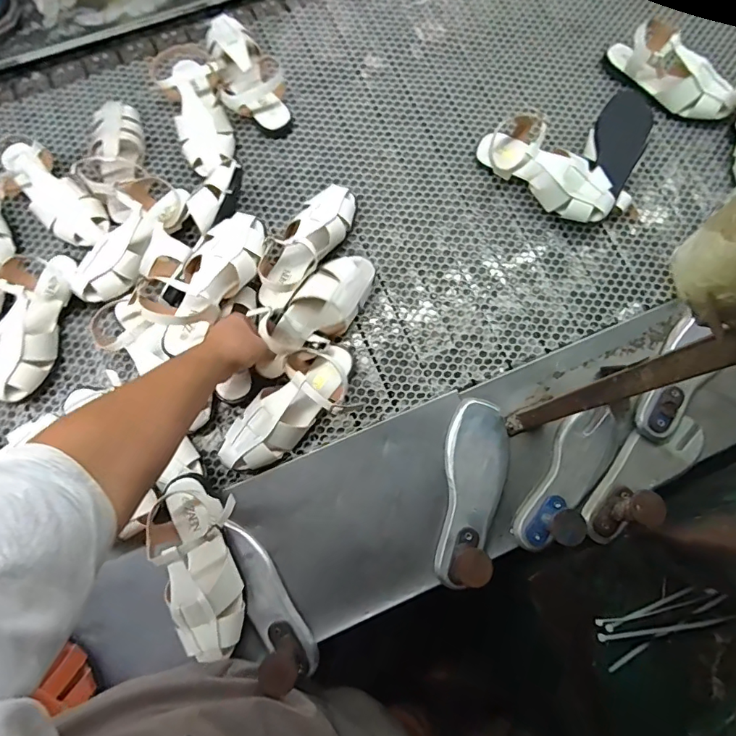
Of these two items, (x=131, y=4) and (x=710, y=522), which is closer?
(x=710, y=522)

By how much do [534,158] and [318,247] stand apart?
0.390 metres

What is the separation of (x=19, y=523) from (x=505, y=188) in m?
0.847

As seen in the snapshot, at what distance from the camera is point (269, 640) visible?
2.111ft

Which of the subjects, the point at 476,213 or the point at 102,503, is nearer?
the point at 102,503

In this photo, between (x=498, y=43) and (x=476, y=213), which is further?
(x=498, y=43)

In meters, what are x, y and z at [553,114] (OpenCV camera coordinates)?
(0.355, -0.487, 0.915)

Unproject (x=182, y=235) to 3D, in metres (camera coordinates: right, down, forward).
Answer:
(-0.319, -0.227, 0.824)

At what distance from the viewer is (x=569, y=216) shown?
0.795m

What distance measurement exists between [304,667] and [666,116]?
3.739ft

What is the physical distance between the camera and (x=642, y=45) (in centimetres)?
87.0

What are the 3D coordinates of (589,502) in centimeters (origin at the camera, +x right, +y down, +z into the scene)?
(32.3, 19.6, 69.3)

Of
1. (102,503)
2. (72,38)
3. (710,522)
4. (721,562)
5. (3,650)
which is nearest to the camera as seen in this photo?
(3,650)

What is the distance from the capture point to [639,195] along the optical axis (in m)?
0.873

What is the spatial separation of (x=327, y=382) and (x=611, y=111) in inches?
26.91

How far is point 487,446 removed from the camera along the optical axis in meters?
0.707

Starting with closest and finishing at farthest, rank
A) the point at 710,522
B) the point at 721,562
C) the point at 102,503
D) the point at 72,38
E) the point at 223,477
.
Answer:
the point at 102,503
the point at 721,562
the point at 710,522
the point at 223,477
the point at 72,38

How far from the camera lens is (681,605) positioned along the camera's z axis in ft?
2.202

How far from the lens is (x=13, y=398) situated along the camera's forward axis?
731 millimetres

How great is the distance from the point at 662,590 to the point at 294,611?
51.7 cm

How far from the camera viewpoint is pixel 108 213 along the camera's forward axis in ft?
2.663

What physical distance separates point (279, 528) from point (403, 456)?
8.13 inches

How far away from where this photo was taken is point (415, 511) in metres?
0.701
